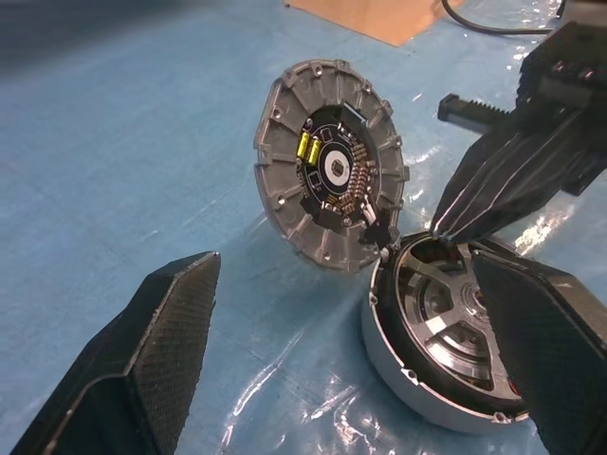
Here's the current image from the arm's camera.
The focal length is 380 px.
Okay, pixel (x=192, y=354) versus pixel (x=60, y=136): which one's closer to the camera? pixel (x=192, y=354)
Tell which is farther away: pixel (x=555, y=278) or pixel (x=338, y=75). pixel (x=338, y=75)
Camera-to-pixel (x=580, y=286) range? [mm] approx. 71 millimetres
What's the straight distance from pixel (x=192, y=354) over to pixel (x=338, y=75)? [mm] approx. 130 millimetres
